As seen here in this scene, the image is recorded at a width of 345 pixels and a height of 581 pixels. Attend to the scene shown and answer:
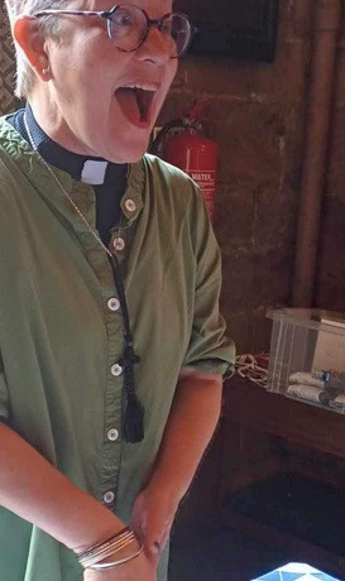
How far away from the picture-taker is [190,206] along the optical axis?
1226 millimetres

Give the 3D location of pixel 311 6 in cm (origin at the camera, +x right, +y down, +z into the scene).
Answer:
(44, -88, 278)

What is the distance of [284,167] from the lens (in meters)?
2.84

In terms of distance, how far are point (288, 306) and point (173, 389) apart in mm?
1806

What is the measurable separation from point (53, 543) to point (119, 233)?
1.34ft

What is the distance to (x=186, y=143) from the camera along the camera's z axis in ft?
7.74

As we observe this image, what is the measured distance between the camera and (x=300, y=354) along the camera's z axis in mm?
2476

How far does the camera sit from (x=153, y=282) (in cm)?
112

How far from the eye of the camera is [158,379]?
1.13 meters

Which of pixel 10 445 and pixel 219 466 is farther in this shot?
pixel 219 466

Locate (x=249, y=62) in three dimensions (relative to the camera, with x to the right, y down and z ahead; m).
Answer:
(0.23, -0.68, 2.66)

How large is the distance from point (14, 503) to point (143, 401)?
0.25m

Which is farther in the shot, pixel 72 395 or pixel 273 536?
pixel 273 536

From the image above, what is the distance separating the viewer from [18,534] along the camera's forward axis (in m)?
1.06

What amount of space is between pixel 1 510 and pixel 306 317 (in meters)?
1.62

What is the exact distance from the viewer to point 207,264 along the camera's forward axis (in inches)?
48.8

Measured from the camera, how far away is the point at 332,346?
93.4 inches

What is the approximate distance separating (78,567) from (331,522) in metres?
1.68

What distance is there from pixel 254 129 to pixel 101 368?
1.78 m

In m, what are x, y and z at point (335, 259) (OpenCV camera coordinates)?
(0.54, -0.10, 2.85)
